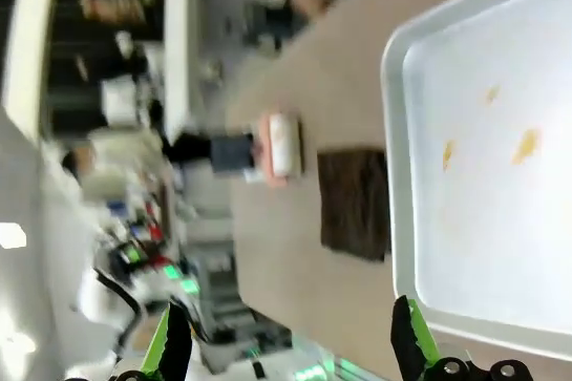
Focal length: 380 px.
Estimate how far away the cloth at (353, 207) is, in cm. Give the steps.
Actual size: about 16.6 cm
Opposite edges: (351, 147), (356, 256)
Apparent size = sqrt((356 - 351)^2 + (256 - 147)^2) = 109 px
Distance = focal length * actual size / apparent size = 380 * 16.6 / 109 = 57.9 cm
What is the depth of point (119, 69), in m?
3.390
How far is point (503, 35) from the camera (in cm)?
31.3
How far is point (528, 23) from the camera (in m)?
0.282
